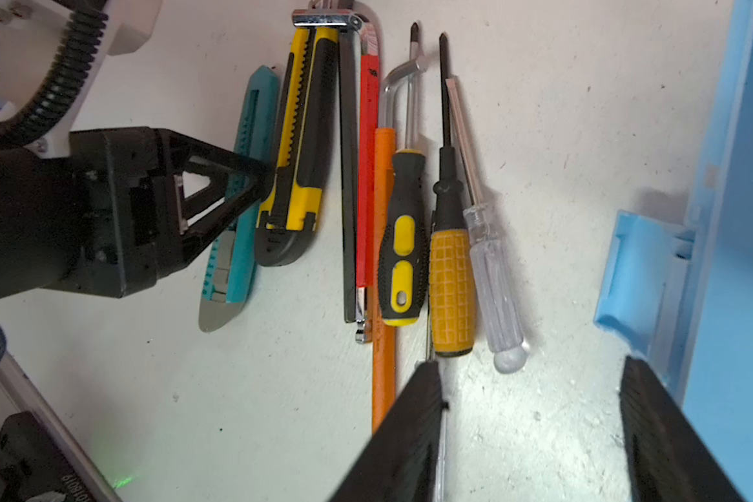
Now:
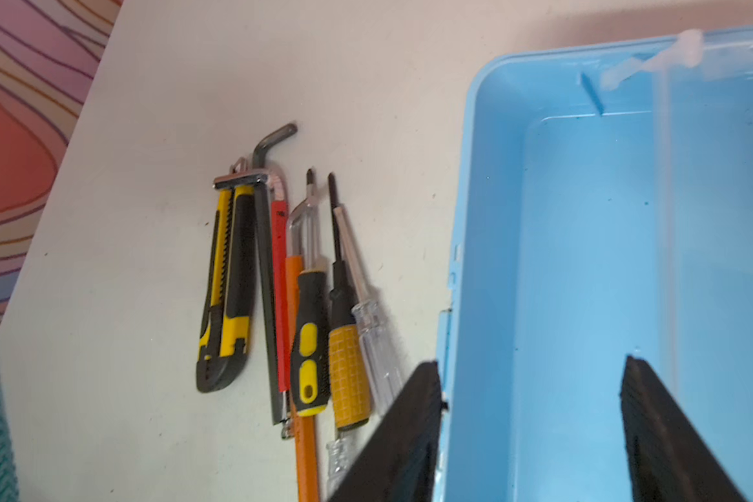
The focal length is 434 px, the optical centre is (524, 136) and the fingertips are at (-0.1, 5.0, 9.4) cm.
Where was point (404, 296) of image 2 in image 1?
[532, 209]
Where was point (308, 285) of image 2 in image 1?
[406, 168]
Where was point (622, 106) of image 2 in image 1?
out of view
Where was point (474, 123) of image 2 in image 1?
out of view
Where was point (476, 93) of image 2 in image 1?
out of view
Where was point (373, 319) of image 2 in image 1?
[489, 229]
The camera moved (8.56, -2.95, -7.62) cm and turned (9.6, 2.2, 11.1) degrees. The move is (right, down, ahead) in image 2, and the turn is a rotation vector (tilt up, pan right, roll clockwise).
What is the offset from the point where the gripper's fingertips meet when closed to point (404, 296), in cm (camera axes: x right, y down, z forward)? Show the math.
Same point in image 1: (532, 209)
Lens distortion: small
Corrected for the turn = (532, 209) rotated by (-9.6, -2.2, -11.1) degrees = (537, 285)
Shift in x = 537 - 404 = 133 px
Pixels from centre = 537 - 524 = 13 px
Depth = (focal length × move right - pixels from centre × move ahead) / shift = (434 × 8.56 - 13 × (-7.62)) / 133 = (3715.04 - (-99.06)) / 133 = 3814.1 / 133 = 28.7 cm
Right of the camera ≈ -7.9 cm
Down from the camera ≈ 9.9 cm
Offset = (right, down, depth) - fingertips = (-7.9, 9.9, 28.7) - (-0.1, 5.0, 9.4) = (-7.8, 4.9, 19.3) cm
Is that point where the fingertips would close? no
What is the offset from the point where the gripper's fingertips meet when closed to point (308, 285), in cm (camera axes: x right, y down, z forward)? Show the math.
Same point in image 1: (406, 168)
Lens distortion: small
Corrected for the turn = (406, 168) rotated by (-9.6, -2.2, -11.1) degrees = (400, 268)
Shift in x = 400 - 308 = 92 px
Pixels from centre = 400 - 524 = -124 px
Depth = (focal length × move right - pixels from centre × move ahead) / shift = (434 × 8.56 - (-124) × (-7.62)) / 92 = (3715.04 - 944.88) / 92 = 2770.16 / 92 = 30.1 cm
Right of the camera ≈ -15.0 cm
Down from the camera ≈ 9.6 cm
Offset = (right, down, depth) - fingertips = (-15.0, 9.6, 30.1) - (-0.1, 5.0, 9.4) = (-14.9, 4.6, 20.7) cm
Is that point where the fingertips would close? no
